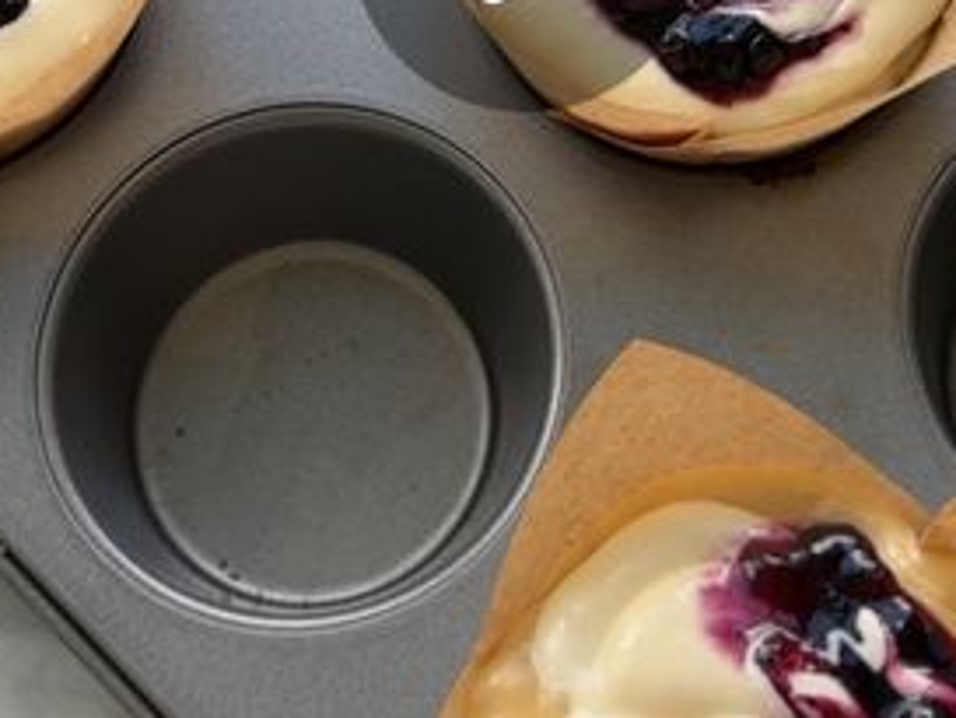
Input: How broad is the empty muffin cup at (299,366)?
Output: 2.7 in
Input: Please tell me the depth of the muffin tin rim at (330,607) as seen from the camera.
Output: 19.6 in
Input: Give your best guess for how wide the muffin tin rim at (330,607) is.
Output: 2.7 in
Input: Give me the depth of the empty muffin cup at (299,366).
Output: 20.5 in
